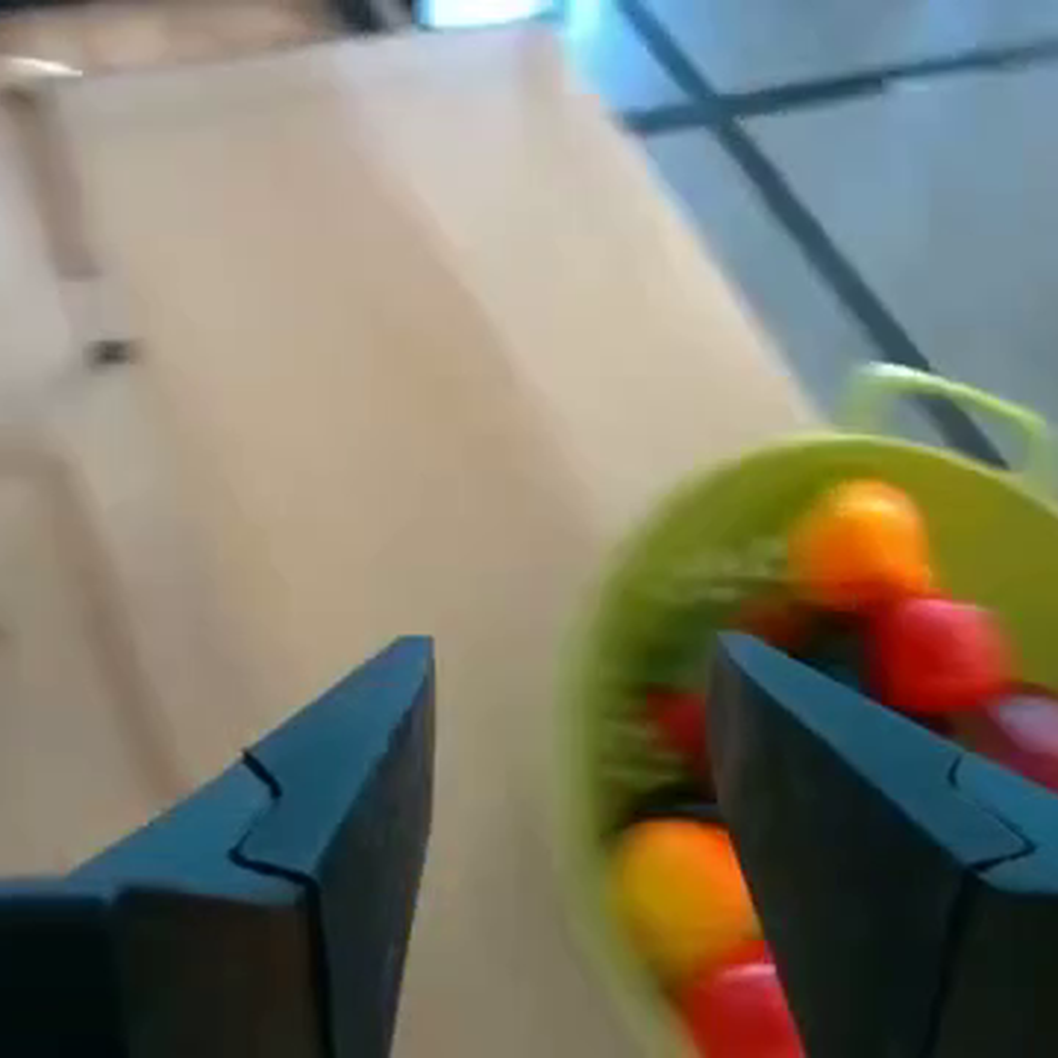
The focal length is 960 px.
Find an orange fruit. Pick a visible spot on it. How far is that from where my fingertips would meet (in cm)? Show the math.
Where the fingertips would meet: at (592, 687), depth ≈ 10.9 cm
Orange fruit: at (862, 545), depth ≈ 20.9 cm
Ahead = object depth - fingertip depth = 20.9 - 10.9 = 10.0 cm
Right of the fingertips ≈ 6.9 cm
Down from the fingertips ≈ -1.4 cm
Straight-line distance = √(ahead² + right² + down²) = √(10.0² + 6.9² + (-1.4)²) = 12.2 cm
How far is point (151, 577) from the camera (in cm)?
39.8
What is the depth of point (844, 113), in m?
2.029
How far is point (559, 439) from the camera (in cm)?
28.9
